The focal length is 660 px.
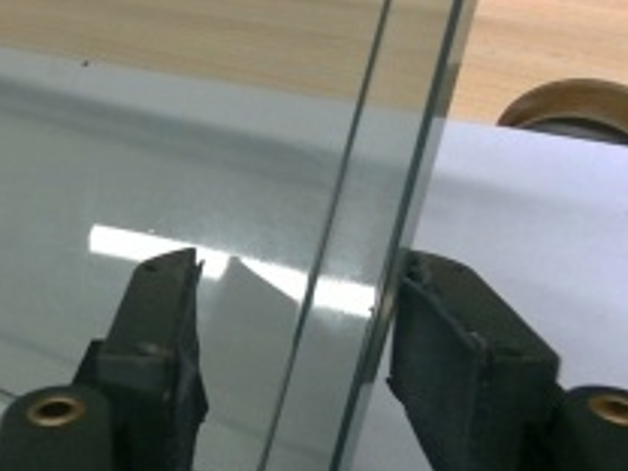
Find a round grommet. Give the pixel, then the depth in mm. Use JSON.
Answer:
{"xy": [593, 116], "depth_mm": 201}

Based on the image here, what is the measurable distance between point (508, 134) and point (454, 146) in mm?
13

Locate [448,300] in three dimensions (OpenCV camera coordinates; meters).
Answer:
(0.017, 0.009, 0.088)

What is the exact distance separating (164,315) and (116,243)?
93 mm

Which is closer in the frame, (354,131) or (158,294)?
(158,294)

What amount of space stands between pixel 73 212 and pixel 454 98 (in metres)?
0.117

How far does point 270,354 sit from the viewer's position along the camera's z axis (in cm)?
14.3

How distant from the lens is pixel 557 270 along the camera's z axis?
15.0cm

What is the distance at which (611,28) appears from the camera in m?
0.210

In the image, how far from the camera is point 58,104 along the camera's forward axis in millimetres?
195

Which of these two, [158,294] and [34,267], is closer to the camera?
[158,294]

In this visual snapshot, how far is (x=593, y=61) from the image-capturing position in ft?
0.674

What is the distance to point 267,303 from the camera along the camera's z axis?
15.3 centimetres

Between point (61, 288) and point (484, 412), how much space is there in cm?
12.3

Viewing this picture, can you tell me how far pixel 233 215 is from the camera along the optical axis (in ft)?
0.549

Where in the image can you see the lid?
(22,131)

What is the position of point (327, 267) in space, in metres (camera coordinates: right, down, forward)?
(0.003, 0.007, 0.154)

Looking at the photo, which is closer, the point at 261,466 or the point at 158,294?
the point at 158,294

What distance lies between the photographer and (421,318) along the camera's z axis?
0.305 ft
